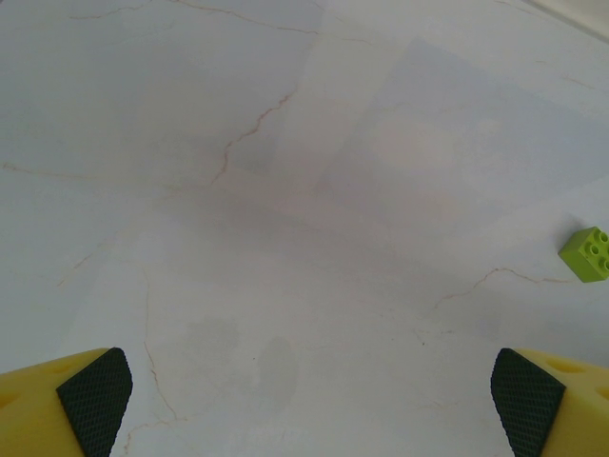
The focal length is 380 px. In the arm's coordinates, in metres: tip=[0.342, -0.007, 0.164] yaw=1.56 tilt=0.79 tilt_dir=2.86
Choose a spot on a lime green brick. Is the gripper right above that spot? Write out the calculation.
Lime green brick: pixel (584, 252)
Where the gripper would land: (249, 356)
Gap right in the image ≈ 0.256 m
Gap up in the image ≈ 0.074 m
Image right, in the arm's axes = (cos(yaw), sin(yaw)) = (cos(1.56), sin(1.56)) = (0.011, 1.000)
Image up, in the arm's axes = (-sin(yaw), cos(yaw)) = (-1.000, 0.011)
Move = gap right × image right + gap up × image up = 0.256 × (0.011, 1.000) + 0.074 × (-1.000, 0.011) = (-0.071, 0.257) m
Goal = tip + move = (0.342, -0.007) + (-0.071, 0.257) = (0.271, 0.250) m
Distance to move = √((-0.071)² + 0.257²) = 0.267 m
Lined up (within 0.02 m)? 0.267 ≥ 0.02, so no
